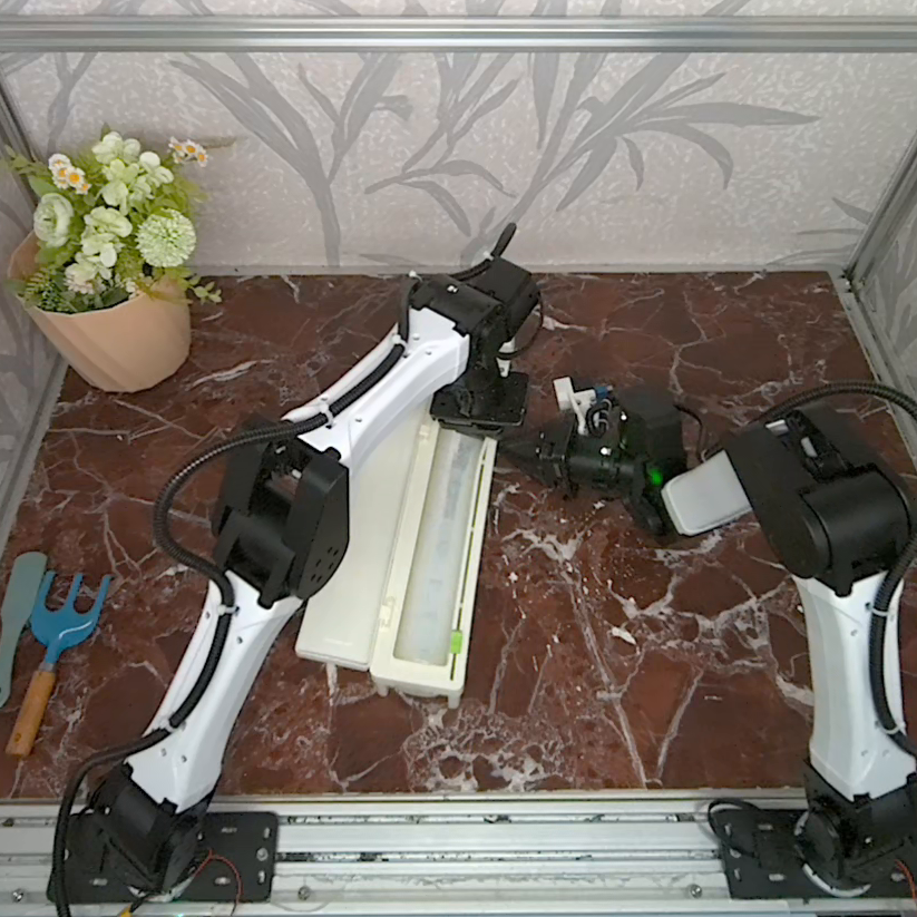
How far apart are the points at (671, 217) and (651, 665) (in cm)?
63.9
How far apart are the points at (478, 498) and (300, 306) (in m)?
0.444
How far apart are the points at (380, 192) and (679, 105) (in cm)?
41.9
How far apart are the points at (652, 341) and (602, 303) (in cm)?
9.8
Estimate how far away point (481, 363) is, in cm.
76.1
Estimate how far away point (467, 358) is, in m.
0.724
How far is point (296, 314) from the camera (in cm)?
119.5
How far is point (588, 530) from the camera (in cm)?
96.8
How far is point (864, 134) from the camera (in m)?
1.102
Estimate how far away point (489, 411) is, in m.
0.863
